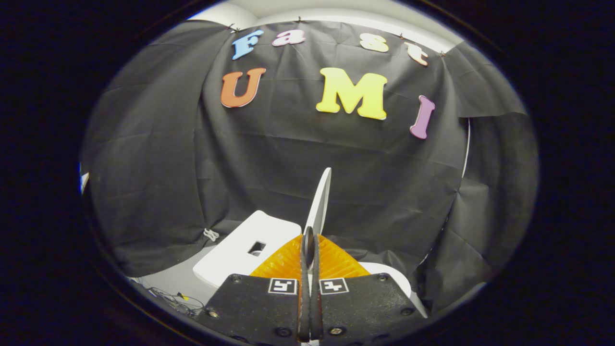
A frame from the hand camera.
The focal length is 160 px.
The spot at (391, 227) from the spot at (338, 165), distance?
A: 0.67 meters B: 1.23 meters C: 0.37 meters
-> A: 0.67 meters
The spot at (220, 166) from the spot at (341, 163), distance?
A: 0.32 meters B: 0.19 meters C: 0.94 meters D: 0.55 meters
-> C: 0.94 meters
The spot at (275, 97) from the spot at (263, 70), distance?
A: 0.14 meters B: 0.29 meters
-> B: 0.29 meters
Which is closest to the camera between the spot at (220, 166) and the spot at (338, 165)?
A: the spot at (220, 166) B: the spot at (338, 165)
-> B: the spot at (338, 165)
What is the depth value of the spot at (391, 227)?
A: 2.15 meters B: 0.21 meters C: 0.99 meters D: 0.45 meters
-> C: 0.99 meters
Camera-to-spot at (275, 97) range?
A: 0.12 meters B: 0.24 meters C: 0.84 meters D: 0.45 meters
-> C: 0.84 meters
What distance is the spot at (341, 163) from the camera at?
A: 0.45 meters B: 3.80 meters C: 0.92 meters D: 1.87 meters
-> C: 0.92 meters
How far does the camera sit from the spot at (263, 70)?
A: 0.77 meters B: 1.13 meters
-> A: 0.77 meters
